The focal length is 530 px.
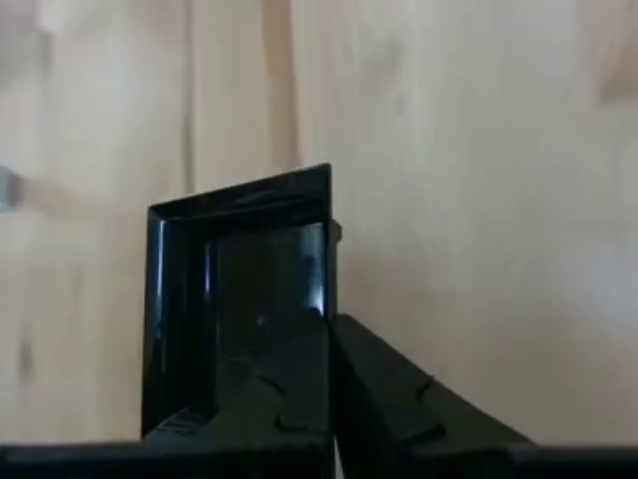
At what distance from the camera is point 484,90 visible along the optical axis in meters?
0.16

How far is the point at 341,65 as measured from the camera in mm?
179

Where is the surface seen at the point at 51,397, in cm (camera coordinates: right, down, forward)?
(-10.5, 6.1, 19.7)

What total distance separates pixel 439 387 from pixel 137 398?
140mm

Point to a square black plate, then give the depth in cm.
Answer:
[241,296], 12.9 cm

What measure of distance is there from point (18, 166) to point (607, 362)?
0.786 feet

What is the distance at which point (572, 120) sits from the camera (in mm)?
149

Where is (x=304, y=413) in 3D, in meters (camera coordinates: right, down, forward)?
(-0.002, 0.022, 0.065)

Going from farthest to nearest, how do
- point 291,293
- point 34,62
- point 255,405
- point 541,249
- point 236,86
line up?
point 34,62
point 236,86
point 541,249
point 291,293
point 255,405

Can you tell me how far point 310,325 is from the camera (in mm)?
98

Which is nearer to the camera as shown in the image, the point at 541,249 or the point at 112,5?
the point at 541,249

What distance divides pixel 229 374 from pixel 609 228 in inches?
4.08

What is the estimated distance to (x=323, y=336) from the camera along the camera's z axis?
0.09 meters

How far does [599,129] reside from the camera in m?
0.15

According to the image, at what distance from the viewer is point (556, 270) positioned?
0.14 metres

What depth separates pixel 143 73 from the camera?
0.699 ft

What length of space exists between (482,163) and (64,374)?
6.67 inches

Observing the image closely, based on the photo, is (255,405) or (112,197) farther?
(112,197)
